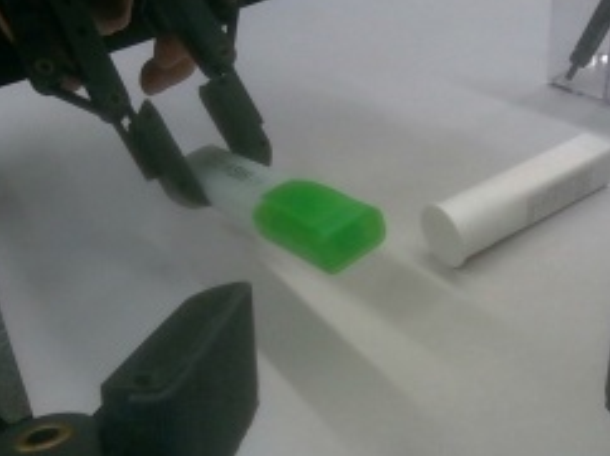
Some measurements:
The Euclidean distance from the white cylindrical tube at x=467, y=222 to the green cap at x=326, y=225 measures 66mm.
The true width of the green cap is 23mm.
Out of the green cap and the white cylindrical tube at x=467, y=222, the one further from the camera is the white cylindrical tube.
